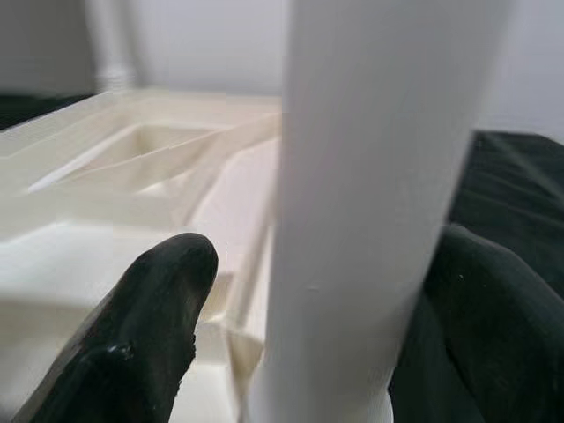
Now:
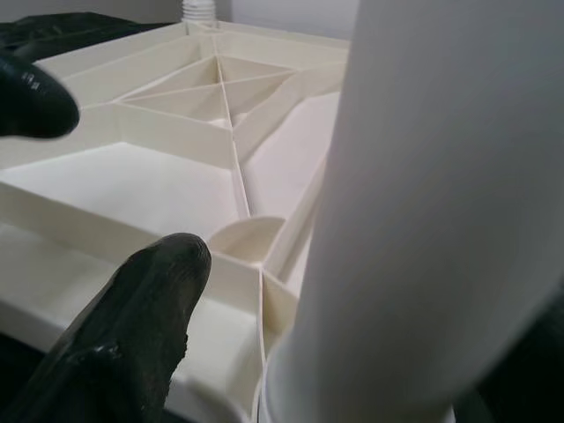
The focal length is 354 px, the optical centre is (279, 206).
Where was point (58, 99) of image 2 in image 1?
moved
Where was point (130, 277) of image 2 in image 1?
on the gripper
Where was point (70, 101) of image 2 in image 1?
moved
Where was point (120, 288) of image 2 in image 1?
on the gripper
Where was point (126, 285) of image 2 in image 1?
on the gripper
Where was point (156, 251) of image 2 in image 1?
on the gripper
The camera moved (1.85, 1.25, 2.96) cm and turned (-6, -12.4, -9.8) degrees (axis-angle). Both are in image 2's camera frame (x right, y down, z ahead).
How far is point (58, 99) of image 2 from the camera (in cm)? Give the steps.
In image 1: it moved, so can't triangulate
Depth ≈ 9.8 cm
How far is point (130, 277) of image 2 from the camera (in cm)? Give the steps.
In image 1: it moves with the camera, so can't triangulate
Depth ≈ 6.9 cm
